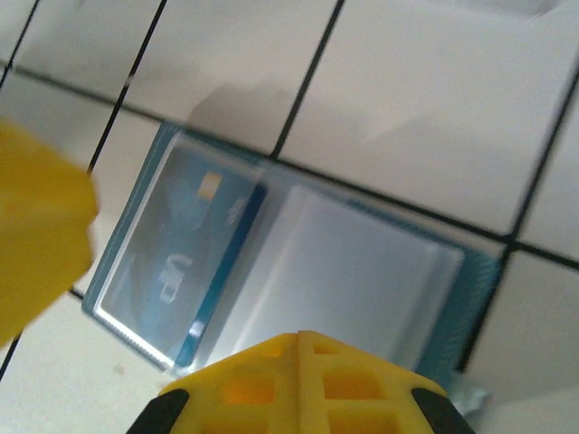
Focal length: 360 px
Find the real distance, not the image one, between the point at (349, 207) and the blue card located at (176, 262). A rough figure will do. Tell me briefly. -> approx 8cm
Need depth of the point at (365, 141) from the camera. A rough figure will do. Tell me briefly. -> Approximately 15cm.
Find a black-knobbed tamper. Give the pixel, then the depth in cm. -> The camera can't see the black-knobbed tamper from here.
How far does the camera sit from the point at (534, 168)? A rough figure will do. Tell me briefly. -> The camera is 13cm from the point at (534, 168).
